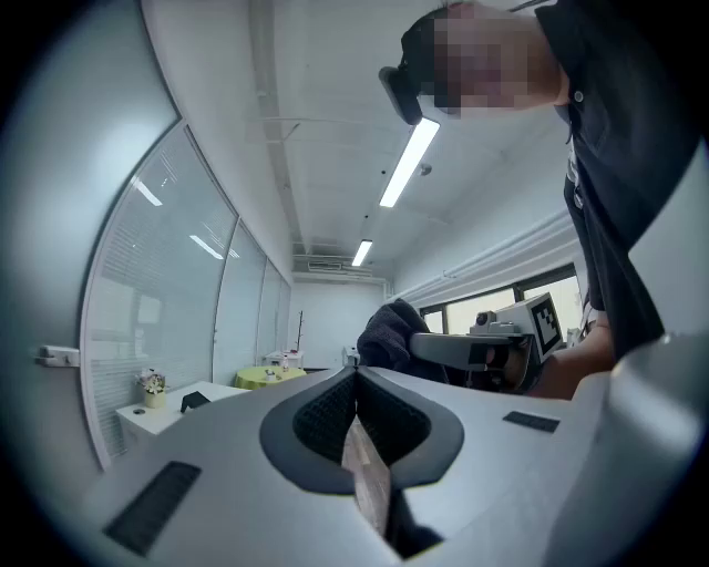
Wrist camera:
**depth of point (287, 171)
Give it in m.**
2.21

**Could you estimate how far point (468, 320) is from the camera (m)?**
2.77

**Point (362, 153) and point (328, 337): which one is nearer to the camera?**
point (362, 153)

